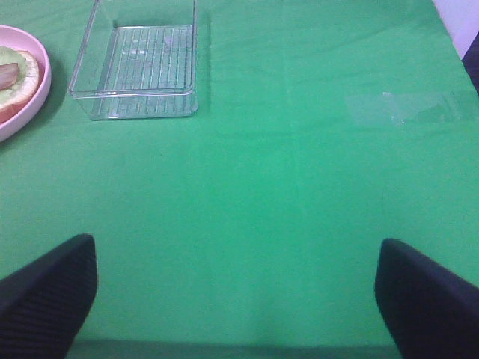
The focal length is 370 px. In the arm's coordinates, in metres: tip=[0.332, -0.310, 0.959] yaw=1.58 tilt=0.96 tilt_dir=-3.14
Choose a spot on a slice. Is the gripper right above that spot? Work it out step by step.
Slice: pixel (16, 96)
Spot straight below the gripper: (232, 358)
Error right in the picture ~ -0.241 m
Error up in the picture ~ 0.264 m
Picture right, in the arm's axes = (cos(yaw), sin(yaw)) = (cos(1.58), sin(1.58)) = (-0.009, 1.000)
Picture up, in the arm's axes = (-sin(yaw), cos(yaw)) = (-1.000, -0.009)
Move = error right * picture right + error up * picture up = -0.241 * (-0.009, 1.000) + 0.264 * (-1.000, -0.009) = (-0.262, -0.243) m
Target = tip + move = (0.332, -0.310) + (-0.262, -0.243) = (0.070, -0.553) m
Length of the move = sqrt((-0.262)**2 + (-0.243)**2) = 0.357 m
Lined up (within 0.02 m)? 0.357 >= 0.02, so no
